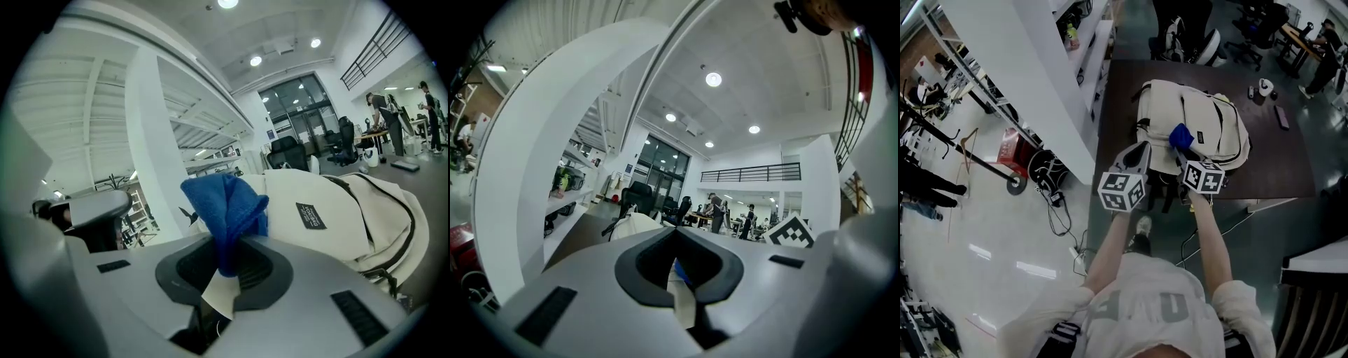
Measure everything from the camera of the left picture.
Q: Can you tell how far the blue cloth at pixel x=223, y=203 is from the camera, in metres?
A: 0.094 m.
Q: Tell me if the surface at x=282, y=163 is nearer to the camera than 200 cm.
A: Yes.
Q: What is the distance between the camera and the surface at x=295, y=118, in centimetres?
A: 434.5 cm.
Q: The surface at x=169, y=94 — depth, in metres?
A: 1.429 m.
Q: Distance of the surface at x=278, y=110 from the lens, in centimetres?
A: 455.5 cm.
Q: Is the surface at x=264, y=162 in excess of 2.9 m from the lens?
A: Yes.
